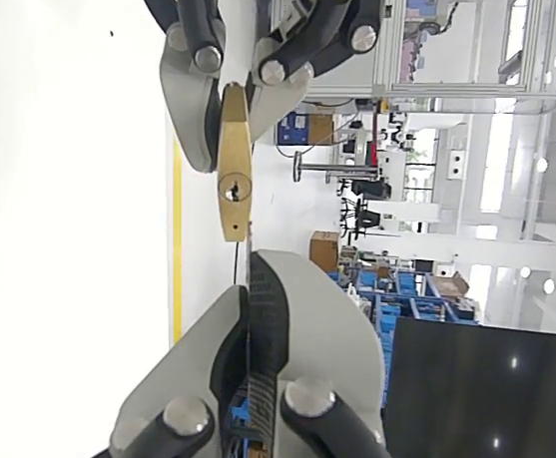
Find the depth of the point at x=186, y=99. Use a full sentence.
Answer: From where the picture was taken, the point at x=186, y=99 is about 17 cm away.
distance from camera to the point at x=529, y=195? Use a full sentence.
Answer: The point at x=529, y=195 appears at a camera distance of 666 cm.
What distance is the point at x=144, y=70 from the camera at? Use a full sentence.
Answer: From the lens, the point at x=144, y=70 is about 45 cm away.
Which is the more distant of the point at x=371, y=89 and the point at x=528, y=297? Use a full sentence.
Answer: Measured from the camera, the farther of the point at x=371, y=89 and the point at x=528, y=297 is the point at x=528, y=297.
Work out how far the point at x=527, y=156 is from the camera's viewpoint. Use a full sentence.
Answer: The camera depth at the point at x=527, y=156 is 667 cm.
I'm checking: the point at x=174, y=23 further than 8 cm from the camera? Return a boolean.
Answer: true
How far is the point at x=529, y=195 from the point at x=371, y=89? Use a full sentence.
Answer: The point at x=371, y=89 lies at a distance from the point at x=529, y=195 of about 457 cm.
